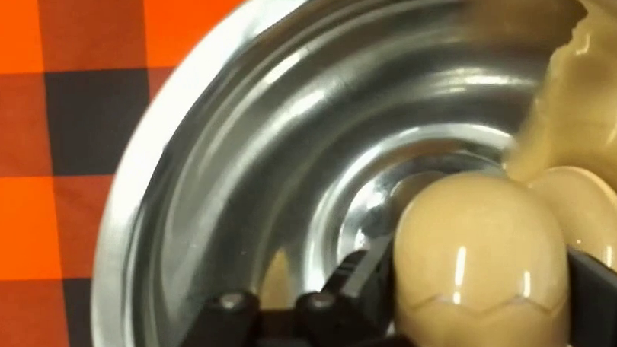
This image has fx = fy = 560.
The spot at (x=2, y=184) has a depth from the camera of 0.236 m.
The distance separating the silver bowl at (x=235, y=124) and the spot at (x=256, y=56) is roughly 0.023 m.
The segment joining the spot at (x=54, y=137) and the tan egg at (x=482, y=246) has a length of 0.175 m.
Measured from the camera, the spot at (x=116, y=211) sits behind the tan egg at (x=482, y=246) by 0.024 m.
